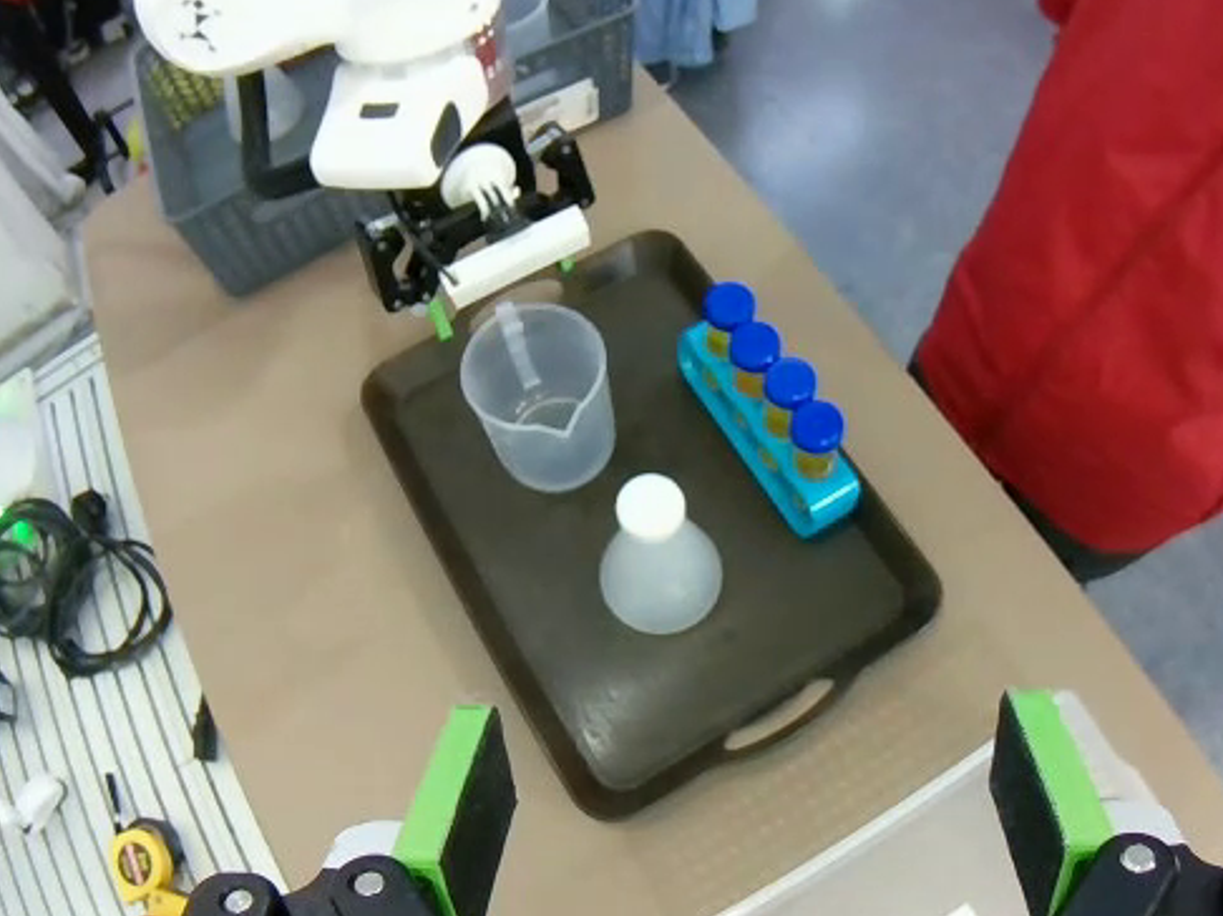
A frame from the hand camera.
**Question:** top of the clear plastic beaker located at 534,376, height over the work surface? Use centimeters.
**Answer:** Its top is 12.0 centimeters up.

